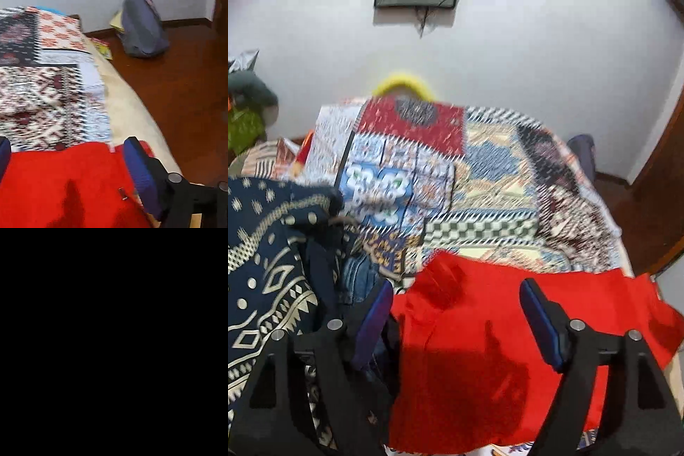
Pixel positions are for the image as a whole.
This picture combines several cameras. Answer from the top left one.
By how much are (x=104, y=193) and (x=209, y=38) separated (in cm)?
179.1

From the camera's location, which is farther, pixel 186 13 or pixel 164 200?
pixel 186 13

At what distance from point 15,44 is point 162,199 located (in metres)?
0.453

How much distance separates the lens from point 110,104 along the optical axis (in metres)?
0.392

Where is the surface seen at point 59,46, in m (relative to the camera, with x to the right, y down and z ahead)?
(-0.130, -0.166, 0.426)

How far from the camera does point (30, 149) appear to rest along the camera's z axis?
0.306 meters

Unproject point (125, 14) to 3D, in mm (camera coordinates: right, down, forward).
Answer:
(112, -687, 1186)

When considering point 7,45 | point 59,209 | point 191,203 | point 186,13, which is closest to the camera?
point 191,203

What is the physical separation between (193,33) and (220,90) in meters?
0.730

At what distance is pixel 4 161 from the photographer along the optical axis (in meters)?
0.094

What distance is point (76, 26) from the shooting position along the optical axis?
0.539 meters

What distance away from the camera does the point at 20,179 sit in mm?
205

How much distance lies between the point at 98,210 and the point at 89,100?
0.772 feet

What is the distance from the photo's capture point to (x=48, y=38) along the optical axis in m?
0.432

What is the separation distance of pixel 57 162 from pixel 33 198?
0.190ft

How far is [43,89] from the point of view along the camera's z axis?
35.8 cm

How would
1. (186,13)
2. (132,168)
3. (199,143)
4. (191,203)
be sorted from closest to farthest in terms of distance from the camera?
(191,203)
(132,168)
(199,143)
(186,13)

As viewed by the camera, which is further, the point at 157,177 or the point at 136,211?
the point at 136,211

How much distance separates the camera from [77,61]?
42.2 cm

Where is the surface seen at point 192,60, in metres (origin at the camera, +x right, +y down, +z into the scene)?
(0.612, -0.372, 1.296)

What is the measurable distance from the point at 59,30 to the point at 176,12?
4.810 ft

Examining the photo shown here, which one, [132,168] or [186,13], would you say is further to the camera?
[186,13]

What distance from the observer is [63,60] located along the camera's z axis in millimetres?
410
